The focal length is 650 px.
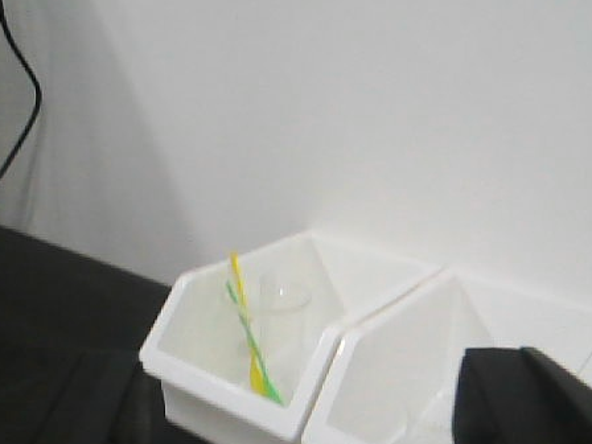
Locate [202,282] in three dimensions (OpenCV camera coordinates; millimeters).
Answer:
(-78, 50, 545)

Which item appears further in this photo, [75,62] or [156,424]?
[75,62]

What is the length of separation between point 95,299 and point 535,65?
563 mm

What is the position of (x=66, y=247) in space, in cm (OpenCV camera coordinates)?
(-32.8, 3.7, 94.2)

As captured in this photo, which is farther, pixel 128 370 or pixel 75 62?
pixel 75 62

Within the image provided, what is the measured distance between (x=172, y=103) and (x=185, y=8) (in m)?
0.109

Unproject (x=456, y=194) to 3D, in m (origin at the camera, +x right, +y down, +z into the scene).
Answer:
(0.145, -0.024, 0.590)

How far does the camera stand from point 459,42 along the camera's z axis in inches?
22.17

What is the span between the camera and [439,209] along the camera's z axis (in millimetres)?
601

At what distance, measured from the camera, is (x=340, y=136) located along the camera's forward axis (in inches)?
25.50

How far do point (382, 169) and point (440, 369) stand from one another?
19.5 centimetres

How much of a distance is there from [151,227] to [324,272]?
0.273 metres

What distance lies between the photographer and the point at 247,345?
56.2 centimetres

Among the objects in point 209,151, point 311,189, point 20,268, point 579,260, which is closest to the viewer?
point 579,260

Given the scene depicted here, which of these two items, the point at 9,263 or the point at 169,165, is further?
the point at 9,263

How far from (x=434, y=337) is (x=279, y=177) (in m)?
0.253

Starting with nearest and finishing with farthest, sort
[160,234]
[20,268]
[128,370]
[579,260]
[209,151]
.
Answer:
[128,370] → [579,260] → [209,151] → [160,234] → [20,268]

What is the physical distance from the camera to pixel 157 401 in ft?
1.954

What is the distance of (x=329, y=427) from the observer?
432mm

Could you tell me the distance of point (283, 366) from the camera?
55.3 cm

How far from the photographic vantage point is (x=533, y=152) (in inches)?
21.43

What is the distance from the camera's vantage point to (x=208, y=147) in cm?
75.1

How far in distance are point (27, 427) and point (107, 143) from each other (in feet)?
2.622
